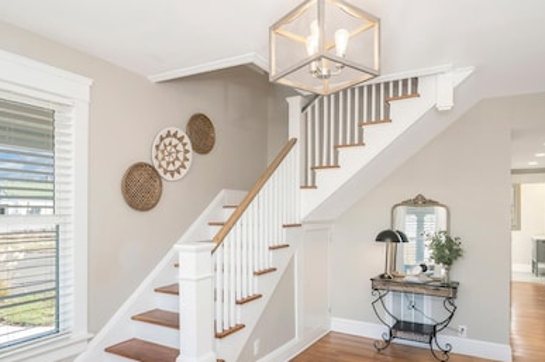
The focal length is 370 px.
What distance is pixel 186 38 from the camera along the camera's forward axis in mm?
2615

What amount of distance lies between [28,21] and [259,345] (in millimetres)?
2868

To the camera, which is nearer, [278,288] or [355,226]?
[278,288]

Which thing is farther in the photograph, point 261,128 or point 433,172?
point 261,128

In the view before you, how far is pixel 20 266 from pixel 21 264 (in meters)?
0.02

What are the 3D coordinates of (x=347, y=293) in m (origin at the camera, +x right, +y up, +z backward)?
(0.91, -1.37, -4.34)

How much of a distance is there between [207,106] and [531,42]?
2.81 metres

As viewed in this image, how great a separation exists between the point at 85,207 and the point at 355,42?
2.23 meters

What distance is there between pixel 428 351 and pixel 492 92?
2.67 metres

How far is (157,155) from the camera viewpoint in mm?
3369

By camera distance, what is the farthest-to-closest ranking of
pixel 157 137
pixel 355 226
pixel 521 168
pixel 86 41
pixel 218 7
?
pixel 521 168 > pixel 355 226 > pixel 157 137 > pixel 86 41 > pixel 218 7

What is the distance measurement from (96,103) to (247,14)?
4.66ft

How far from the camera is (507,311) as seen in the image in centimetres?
345

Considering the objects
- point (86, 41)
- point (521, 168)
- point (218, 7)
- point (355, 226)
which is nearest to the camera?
point (218, 7)

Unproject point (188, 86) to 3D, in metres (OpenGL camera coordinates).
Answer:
(-0.80, 0.89, -3.76)

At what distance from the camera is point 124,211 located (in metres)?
3.09

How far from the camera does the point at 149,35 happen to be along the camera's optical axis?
8.53ft

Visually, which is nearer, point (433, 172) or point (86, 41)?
point (86, 41)

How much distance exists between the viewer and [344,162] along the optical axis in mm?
3535

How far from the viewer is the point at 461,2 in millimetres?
2066

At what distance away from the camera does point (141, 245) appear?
3204 mm

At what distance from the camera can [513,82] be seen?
327 centimetres

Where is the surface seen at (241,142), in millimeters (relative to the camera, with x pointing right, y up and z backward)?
(-351, 423, -4478)
